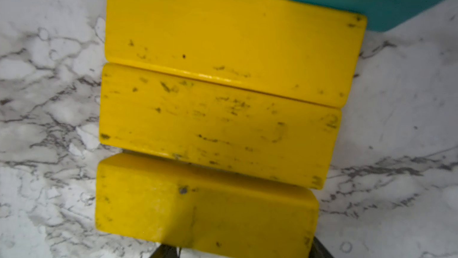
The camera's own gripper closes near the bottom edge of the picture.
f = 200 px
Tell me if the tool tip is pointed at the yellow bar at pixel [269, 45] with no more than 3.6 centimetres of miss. Nope
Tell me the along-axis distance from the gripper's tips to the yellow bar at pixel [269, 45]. Around 12 millimetres
